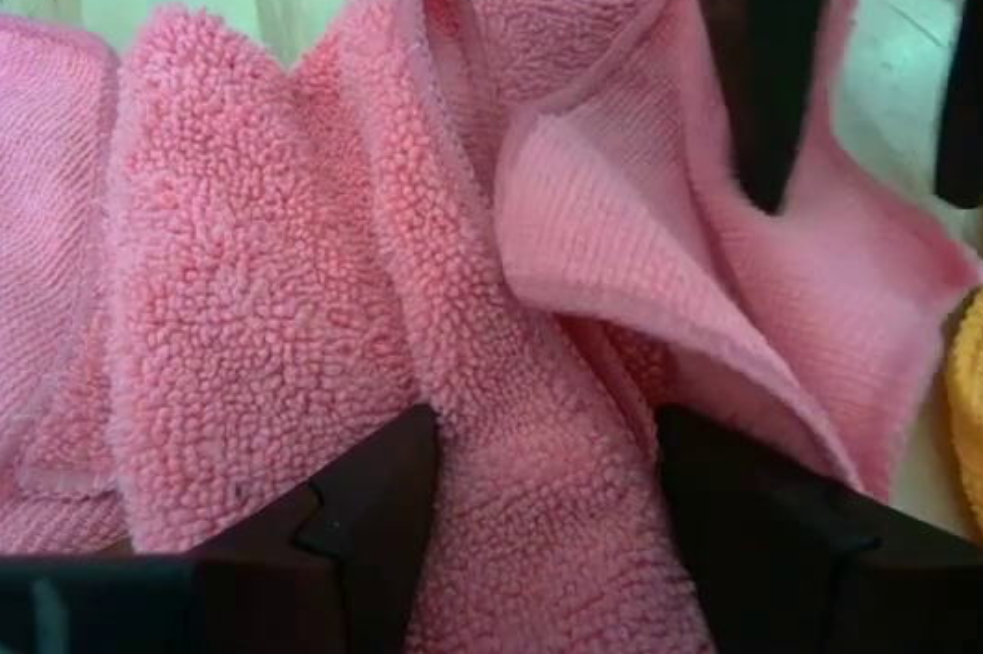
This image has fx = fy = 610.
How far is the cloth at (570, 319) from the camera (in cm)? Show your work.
Actual size ≈ 14.6 cm
Edges: (106, 319), (941, 319)
Apparent size = 941 - 106 = 835 px
Distance from the camera = focal length * actual size / apparent size = 610 * 14.6 / 835 = 10.7 cm
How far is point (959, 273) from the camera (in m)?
0.113
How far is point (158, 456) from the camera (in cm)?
9.3
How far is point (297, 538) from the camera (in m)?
0.060
